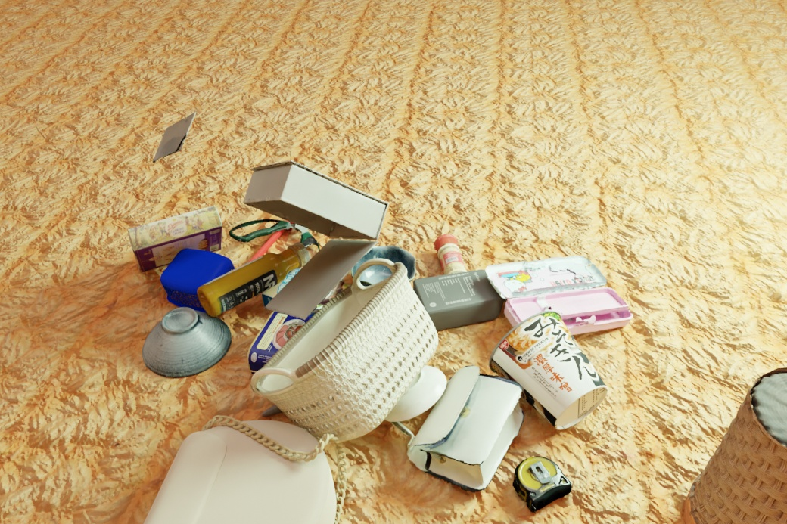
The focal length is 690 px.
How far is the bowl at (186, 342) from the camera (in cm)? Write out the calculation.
Endpoints: (144, 342), (231, 342)
Actual size: about 13.3 cm
Apparent size = 231 - 144 = 87 px
Distance from the camera = focal length * actual size / apparent size = 690 * 13.3 / 87 = 105.5 cm
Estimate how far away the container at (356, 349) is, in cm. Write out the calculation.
Endpoints: (410, 275), (279, 409)
Actual size: about 24.6 cm
Apparent size = sqrt((410 - 279)^2 + (409 - 275)^2) = 187 px
Distance from the camera = focal length * actual size / apparent size = 690 * 24.6 / 187 = 90.8 cm
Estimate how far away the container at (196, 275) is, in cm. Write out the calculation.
Endpoints: (213, 252), (176, 305)
Actual size: about 10.8 cm
Apparent size = sqrt((213 - 176)^2 + (305 - 252)^2) = 65 px
Distance from the camera = focal length * actual size / apparent size = 690 * 10.8 / 65 = 114.6 cm
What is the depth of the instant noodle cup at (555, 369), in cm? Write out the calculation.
Endpoints: (511, 329), (596, 407)
Actual size: about 15.6 cm
Apparent size = sqrt((596 - 511)^2 + (407 - 329)^2) = 115 px
Distance from the camera = focal length * actual size / apparent size = 690 * 15.6 / 115 = 93.6 cm
